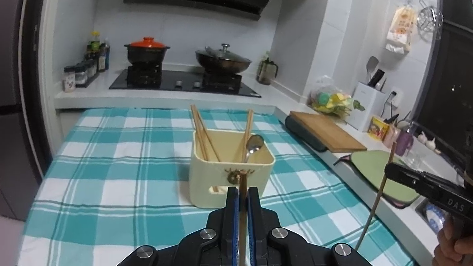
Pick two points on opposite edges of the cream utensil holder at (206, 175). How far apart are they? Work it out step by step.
Physical size ≈ 15.6 cm
Edge pixels: (189, 167), (270, 172)
Size in the image = sqrt((270 - 189)^2 + (172 - 167)^2) = 81 px
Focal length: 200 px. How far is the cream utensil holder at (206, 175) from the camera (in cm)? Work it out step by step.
Distance = focal length * physical size / size in the image = 200 * 15.6 / 81 = 38.5 cm
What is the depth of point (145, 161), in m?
0.485
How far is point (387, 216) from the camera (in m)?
0.420
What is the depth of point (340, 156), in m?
0.621
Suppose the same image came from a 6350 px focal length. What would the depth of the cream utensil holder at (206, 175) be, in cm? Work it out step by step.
Distance = focal length * physical size / size in the image = 6350 * 15.6 / 81 = 1223.0 cm
